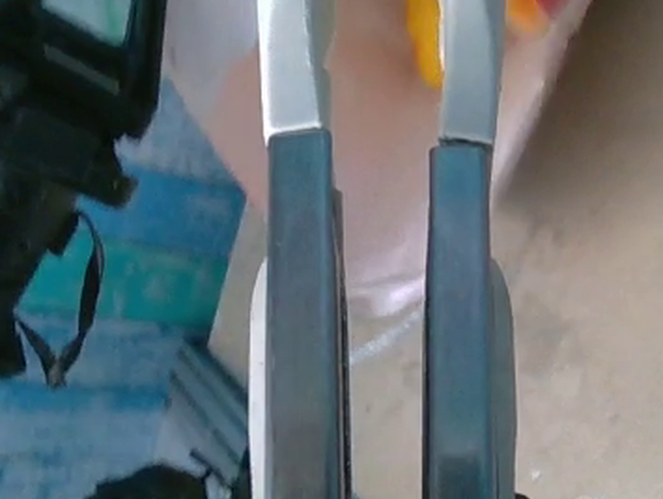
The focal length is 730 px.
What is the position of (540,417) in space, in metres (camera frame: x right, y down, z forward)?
(0.111, 0.089, 0.379)

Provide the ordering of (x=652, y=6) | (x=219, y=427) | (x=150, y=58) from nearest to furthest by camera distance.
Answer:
(x=150, y=58) → (x=652, y=6) → (x=219, y=427)

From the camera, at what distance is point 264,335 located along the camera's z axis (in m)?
0.083

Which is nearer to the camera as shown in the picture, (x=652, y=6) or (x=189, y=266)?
(x=652, y=6)

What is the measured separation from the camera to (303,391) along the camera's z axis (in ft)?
0.258

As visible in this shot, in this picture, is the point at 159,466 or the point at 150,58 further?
the point at 159,466

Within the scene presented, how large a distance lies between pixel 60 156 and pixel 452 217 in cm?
20.1

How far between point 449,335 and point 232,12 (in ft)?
0.778

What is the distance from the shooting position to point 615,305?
0.352 meters

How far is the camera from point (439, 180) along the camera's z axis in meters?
0.085

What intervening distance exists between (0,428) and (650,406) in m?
0.648

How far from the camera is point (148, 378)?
0.813 m

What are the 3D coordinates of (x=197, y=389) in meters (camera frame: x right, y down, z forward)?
(-0.139, 0.146, 0.766)

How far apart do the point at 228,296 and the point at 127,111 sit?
1.583 feet

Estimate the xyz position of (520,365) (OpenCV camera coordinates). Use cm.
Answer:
(10.4, 6.4, 39.7)

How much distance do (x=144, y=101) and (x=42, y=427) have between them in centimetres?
60.0

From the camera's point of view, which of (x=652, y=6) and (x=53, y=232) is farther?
(x=652, y=6)

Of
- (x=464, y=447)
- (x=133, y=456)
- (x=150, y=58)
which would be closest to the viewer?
(x=464, y=447)

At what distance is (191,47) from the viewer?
0.292 metres

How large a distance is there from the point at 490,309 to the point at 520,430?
0.332 meters

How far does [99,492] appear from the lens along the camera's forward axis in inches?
19.08

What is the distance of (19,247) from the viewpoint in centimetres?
27.8

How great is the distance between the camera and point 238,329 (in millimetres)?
709
